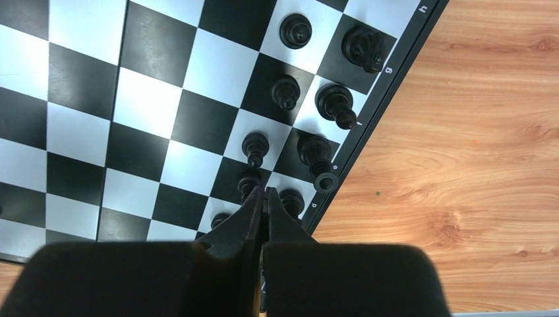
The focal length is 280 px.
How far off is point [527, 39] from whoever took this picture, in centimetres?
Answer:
16.3 centimetres
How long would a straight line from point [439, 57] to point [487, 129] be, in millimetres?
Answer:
66 millimetres
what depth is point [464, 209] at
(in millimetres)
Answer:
222 millimetres
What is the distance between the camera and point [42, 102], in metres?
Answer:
0.149 metres
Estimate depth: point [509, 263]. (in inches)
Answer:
10.1 inches
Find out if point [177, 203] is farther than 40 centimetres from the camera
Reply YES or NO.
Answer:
NO
